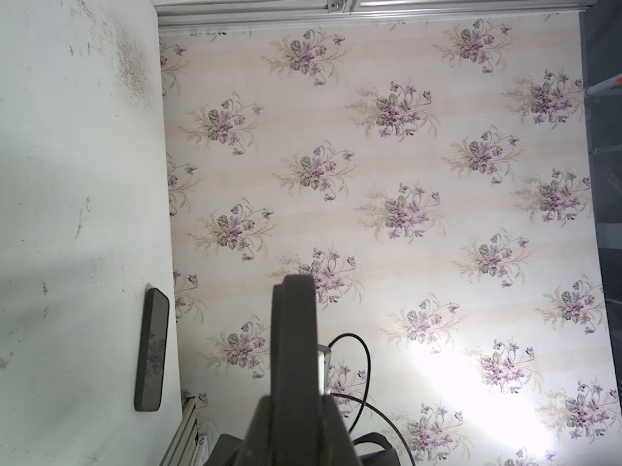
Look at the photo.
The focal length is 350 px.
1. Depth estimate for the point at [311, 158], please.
74.7 cm.
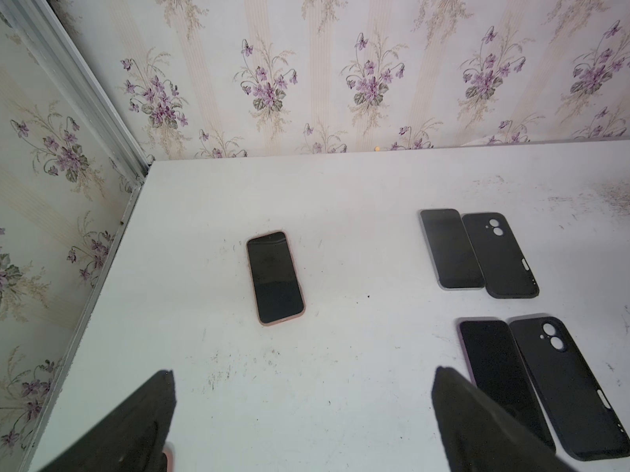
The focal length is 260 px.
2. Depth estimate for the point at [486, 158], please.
59.2 cm.
